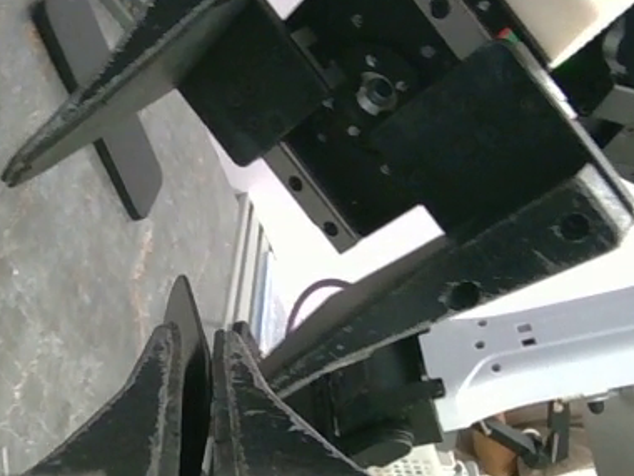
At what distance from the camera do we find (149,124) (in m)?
0.540

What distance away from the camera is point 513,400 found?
483mm

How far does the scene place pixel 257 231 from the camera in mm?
777

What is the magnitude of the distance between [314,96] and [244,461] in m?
0.161

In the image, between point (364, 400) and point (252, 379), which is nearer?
point (252, 379)

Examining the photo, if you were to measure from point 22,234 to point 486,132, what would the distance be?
219 millimetres

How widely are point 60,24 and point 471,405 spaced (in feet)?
1.141

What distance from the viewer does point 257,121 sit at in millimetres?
241

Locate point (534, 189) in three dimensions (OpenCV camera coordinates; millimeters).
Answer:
(57, -13, 203)

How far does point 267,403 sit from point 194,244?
473 millimetres

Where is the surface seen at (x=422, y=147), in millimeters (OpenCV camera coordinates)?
(30, -26, 217)

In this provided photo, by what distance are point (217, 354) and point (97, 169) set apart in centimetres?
32.9

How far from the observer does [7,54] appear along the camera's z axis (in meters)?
0.356

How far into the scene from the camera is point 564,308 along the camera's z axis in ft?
1.607

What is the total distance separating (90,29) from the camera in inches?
17.77

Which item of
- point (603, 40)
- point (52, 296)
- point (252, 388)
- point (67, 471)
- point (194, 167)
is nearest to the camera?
point (67, 471)

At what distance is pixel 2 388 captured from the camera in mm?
277

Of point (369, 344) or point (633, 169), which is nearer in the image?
point (369, 344)

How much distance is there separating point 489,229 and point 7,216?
0.220m

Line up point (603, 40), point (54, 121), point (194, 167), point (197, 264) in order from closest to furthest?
point (54, 121) → point (603, 40) → point (197, 264) → point (194, 167)

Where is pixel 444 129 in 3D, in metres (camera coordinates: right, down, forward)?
(0.035, -0.030, 0.211)

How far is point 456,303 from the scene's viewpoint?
0.206m

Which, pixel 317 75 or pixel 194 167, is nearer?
pixel 317 75
